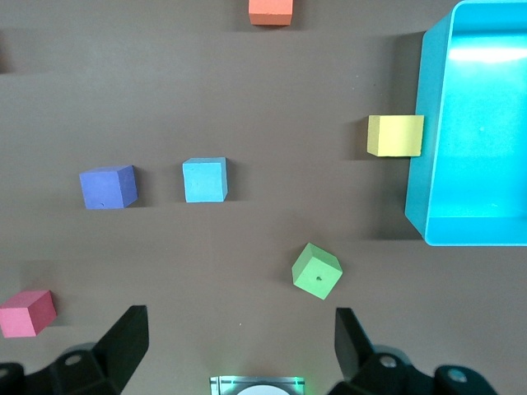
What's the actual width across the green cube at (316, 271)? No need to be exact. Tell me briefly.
Around 0.08 m across.
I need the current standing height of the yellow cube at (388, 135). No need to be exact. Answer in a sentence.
It's 0.06 m tall.
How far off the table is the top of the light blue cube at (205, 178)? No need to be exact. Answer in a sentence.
Its top is 0.06 m up.
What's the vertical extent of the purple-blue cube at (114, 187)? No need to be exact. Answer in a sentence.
It stands 0.06 m high.
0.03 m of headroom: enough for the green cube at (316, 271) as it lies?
no
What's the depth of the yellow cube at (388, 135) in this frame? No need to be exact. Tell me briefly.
Roughly 0.47 m.
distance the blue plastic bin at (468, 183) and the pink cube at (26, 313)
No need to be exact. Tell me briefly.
Around 0.80 m, point to point.
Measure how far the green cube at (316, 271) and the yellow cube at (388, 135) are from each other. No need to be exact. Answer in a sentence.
They're about 0.24 m apart.
